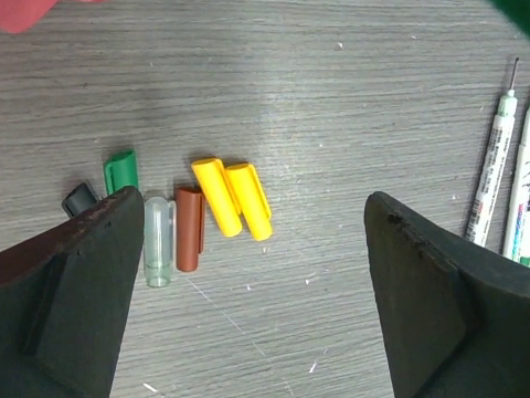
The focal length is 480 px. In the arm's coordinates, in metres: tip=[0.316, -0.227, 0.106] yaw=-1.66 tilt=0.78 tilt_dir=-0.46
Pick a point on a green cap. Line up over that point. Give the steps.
Green cap: pixel (122, 163)
Where the gripper would land: (192, 153)
Gap right in the image ≈ -0.034 m
Gap up in the image ≈ -0.001 m
Image right, in the arm's axes = (cos(yaw), sin(yaw)) = (cos(-1.66), sin(-1.66)) = (-0.089, -0.996)
Image up, in the arm's axes = (-sin(yaw), cos(yaw)) = (0.996, -0.089)
Move = gap right × image right + gap up × image up = -0.034 × (-0.089, -0.996) + (-0.001) × (0.996, -0.089) = (0.002, 0.034) m
Goal = tip + move = (0.316, -0.227) + (0.002, 0.034) = (0.318, -0.193) m
Distance to move = √(0.002² + 0.034²) = 0.034 m
Lined up already (within 0.02 m)? 0.034 ≥ 0.02, so no
